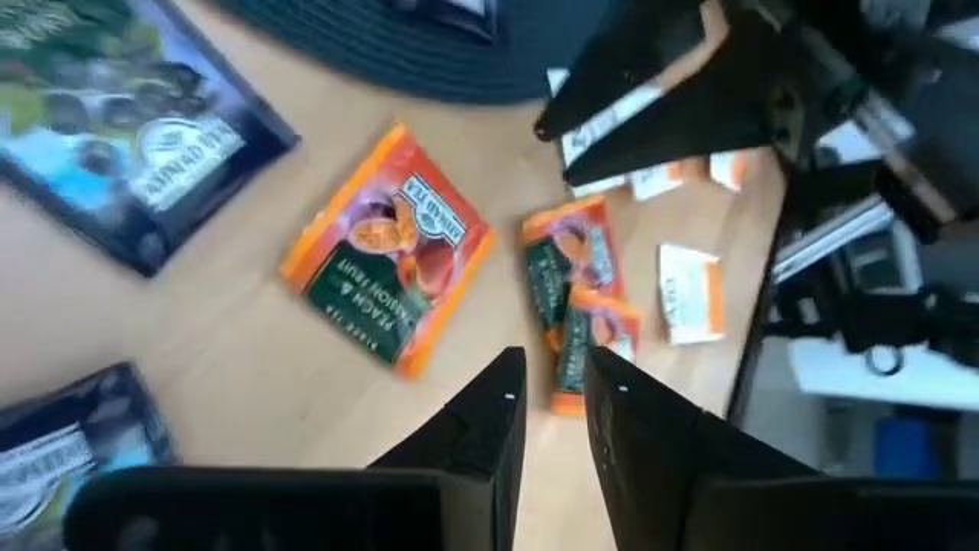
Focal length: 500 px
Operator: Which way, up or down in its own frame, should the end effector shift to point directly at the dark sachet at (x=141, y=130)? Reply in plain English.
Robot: To aim directly at the dark sachet at (x=141, y=130), the end effector must shift, in its own frame, up.
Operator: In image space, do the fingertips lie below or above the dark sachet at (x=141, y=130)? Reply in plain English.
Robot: In the image, the fingertips are below the dark sachet at (x=141, y=130).
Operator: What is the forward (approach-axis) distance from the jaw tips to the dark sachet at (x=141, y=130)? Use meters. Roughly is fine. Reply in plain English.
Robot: The remaining forward travel before the fingers are even with the dark sachet at (x=141, y=130) is 0.04 m.
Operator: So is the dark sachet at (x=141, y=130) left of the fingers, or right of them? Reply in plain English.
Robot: The dark sachet at (x=141, y=130) lies to the gripper's left.
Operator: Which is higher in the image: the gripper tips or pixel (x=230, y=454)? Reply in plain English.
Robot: In the image, the gripper tips appear higher than pixel (x=230, y=454).
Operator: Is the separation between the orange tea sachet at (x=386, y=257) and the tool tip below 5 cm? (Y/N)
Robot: N.
